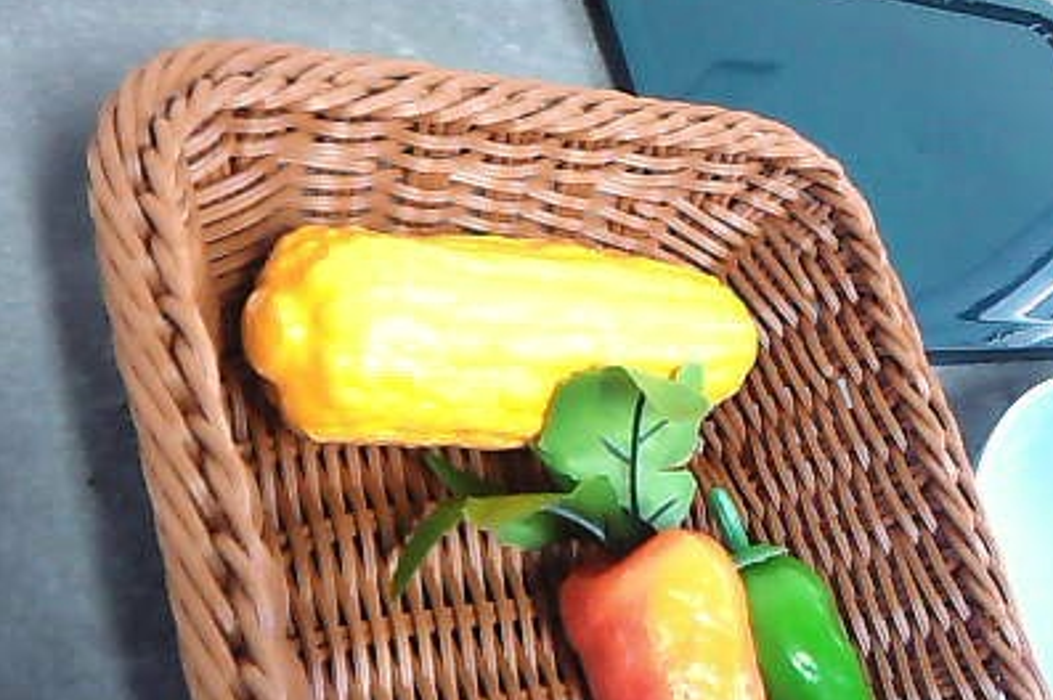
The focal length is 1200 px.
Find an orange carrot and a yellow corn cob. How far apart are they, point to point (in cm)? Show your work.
Orange carrot: at (656, 619), depth ≈ 25.2 cm
Yellow corn cob: at (391, 340), depth ≈ 23.1 cm
Offset across the image ≈ 7.6 cm
Depth offset = 25.2 − 23.1 = 2.1 cm
Total distance = √(offset across the image² + depth offset²) = √(7.6² + 2.1²) = 7.9 cm
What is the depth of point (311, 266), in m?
0.230
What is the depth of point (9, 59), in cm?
27.8
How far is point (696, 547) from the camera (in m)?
0.259
